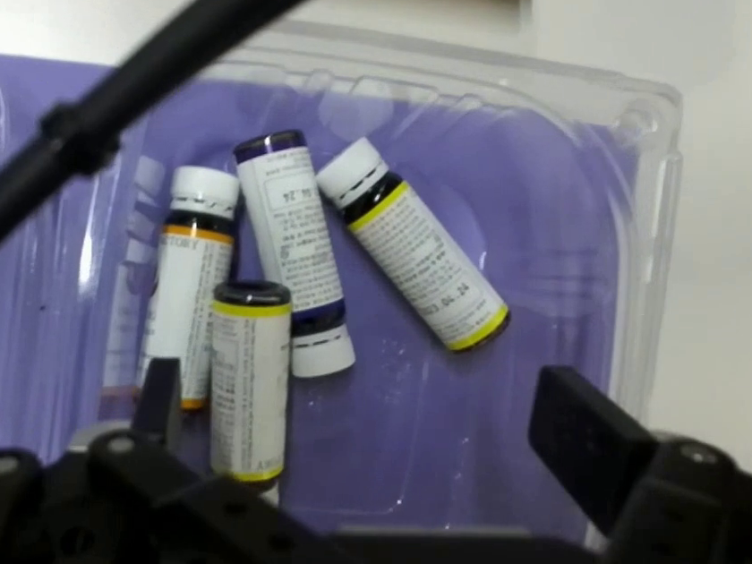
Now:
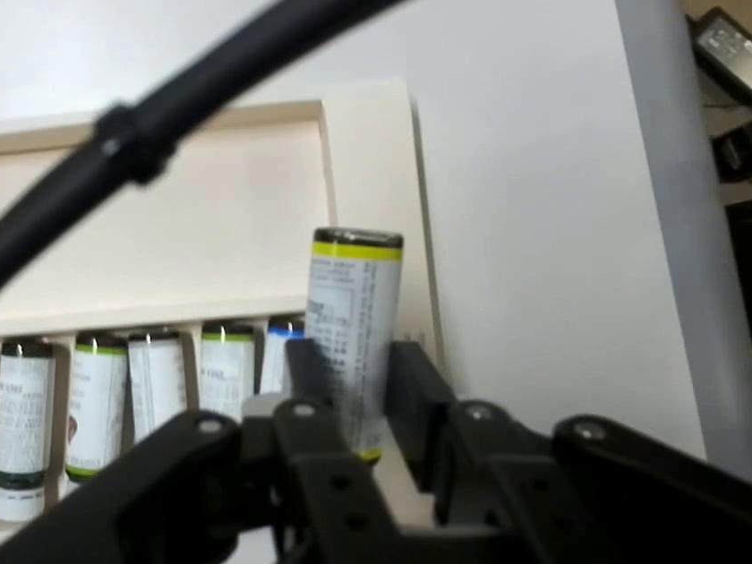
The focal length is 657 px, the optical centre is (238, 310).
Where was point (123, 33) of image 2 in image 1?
out of view
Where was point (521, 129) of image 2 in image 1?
out of view
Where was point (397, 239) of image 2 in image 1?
moved
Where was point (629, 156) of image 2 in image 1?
out of view
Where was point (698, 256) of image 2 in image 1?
out of view
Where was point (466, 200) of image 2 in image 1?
out of view
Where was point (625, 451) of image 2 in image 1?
on the gripper
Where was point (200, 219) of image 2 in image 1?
out of view
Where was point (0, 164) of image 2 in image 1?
out of view
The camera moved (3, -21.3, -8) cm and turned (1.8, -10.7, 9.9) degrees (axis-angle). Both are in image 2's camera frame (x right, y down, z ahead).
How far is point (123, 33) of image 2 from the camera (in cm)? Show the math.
In image 1: out of view, so can't triangulate
Estimated depth ≈ 30.8 cm
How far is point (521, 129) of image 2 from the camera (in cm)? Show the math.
In image 1: out of view, so can't triangulate
Estimated depth ≈ 29.6 cm
